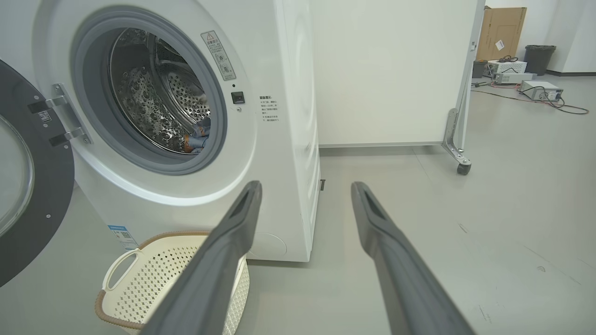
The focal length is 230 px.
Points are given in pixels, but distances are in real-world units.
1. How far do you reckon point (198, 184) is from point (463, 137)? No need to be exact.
48 in
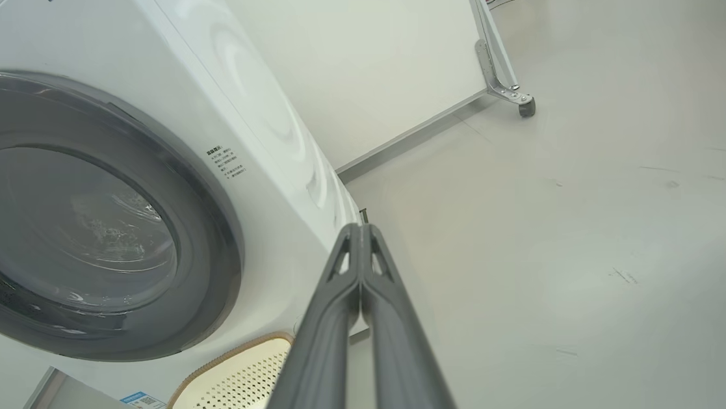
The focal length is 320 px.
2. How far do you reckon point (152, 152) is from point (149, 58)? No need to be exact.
4 in
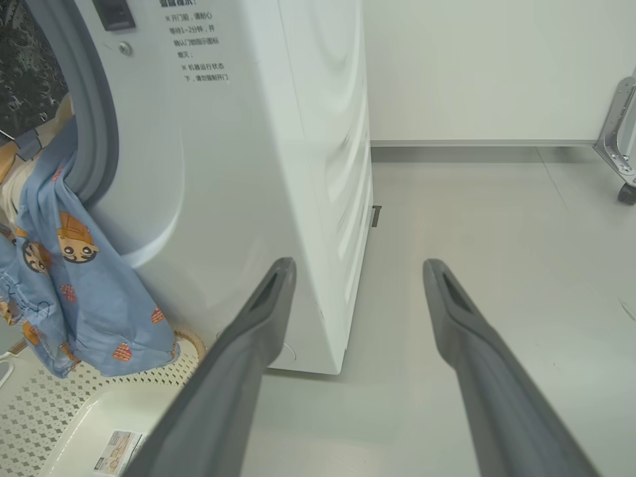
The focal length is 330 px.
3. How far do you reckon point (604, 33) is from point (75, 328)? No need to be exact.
45 in
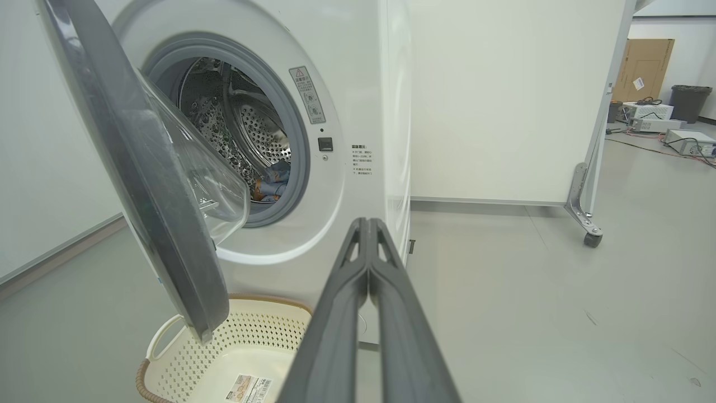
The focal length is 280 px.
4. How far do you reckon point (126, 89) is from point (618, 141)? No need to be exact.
123 in
